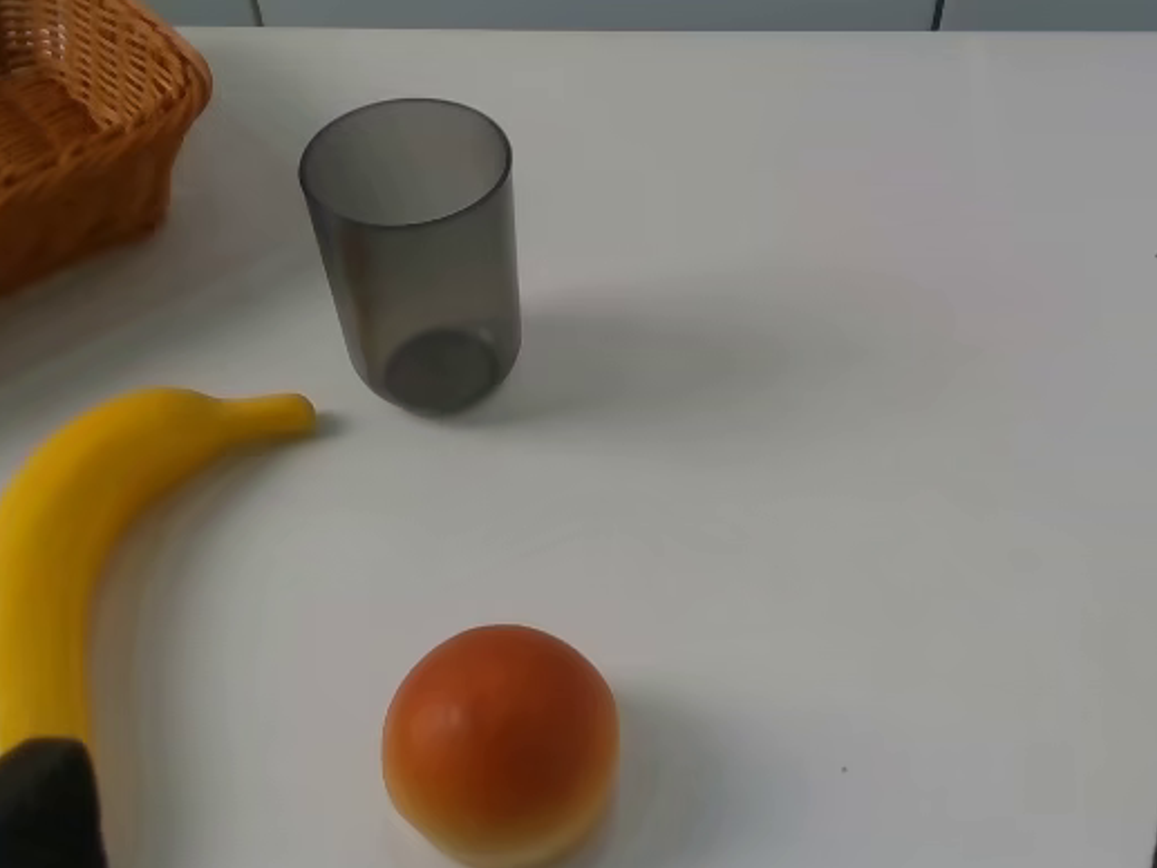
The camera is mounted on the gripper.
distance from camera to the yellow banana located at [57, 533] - 41 centimeters
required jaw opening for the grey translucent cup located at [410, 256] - 7 centimeters
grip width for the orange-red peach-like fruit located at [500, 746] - 7 centimeters
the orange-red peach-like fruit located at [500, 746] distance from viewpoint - 35 centimeters
